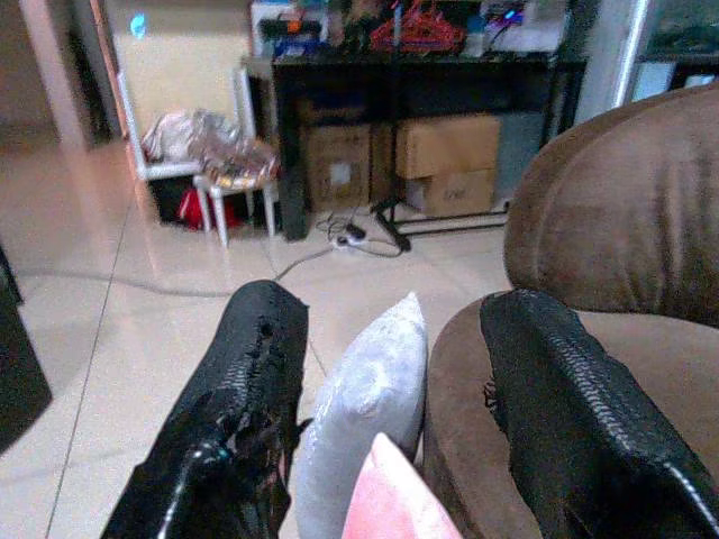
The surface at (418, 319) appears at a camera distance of 677 mm.
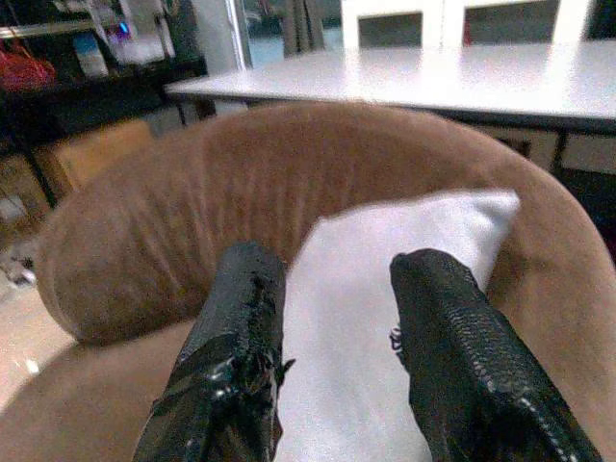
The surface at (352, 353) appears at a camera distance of 298 mm.
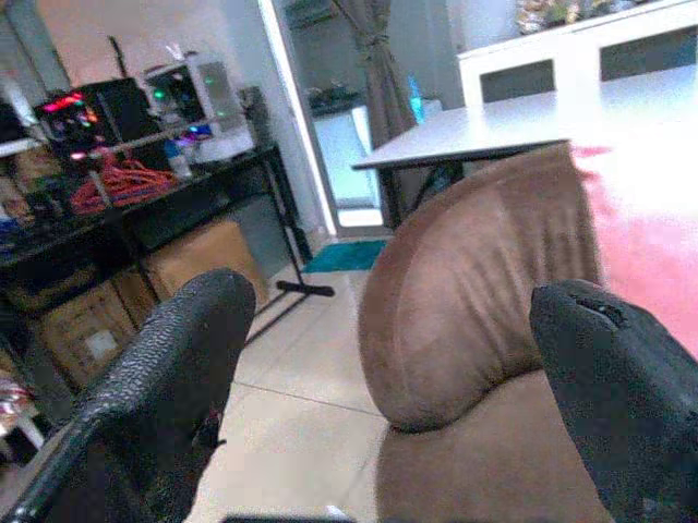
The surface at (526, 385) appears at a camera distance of 780 mm.
